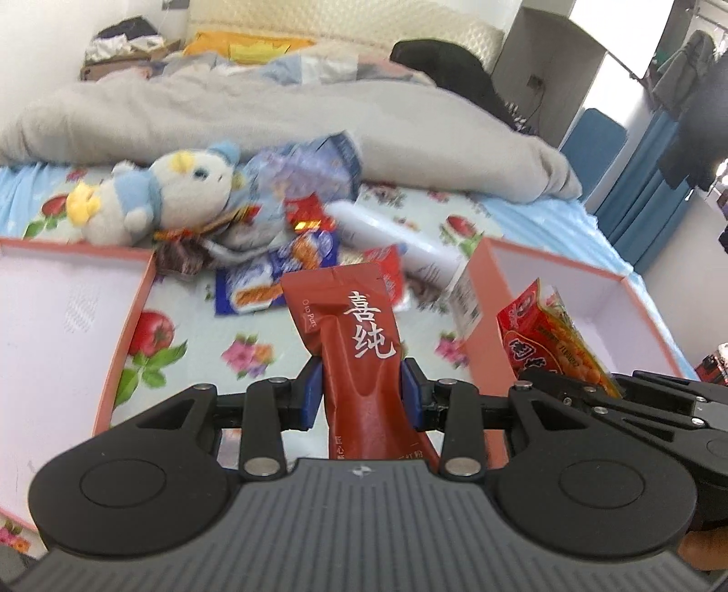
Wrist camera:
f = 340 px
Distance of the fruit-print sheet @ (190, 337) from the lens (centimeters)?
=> 34.1 cm
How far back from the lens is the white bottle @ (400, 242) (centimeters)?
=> 48.2 cm
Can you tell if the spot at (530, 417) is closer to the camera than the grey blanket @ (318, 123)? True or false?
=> true
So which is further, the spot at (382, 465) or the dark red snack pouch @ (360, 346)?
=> the dark red snack pouch @ (360, 346)
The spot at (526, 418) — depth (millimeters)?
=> 76 mm
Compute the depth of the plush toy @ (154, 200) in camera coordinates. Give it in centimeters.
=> 37.4 cm
